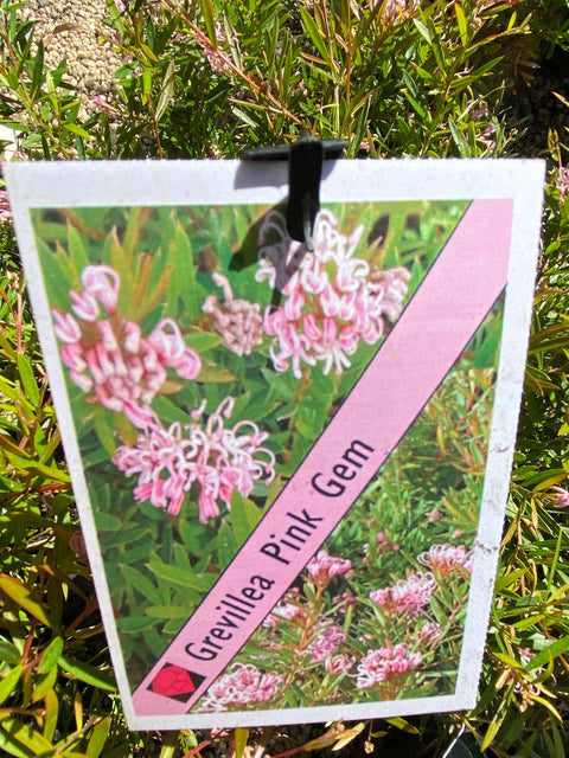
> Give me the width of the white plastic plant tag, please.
10.2 centimeters.
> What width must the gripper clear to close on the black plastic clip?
2.4 centimeters.
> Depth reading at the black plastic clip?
16.8 centimeters.
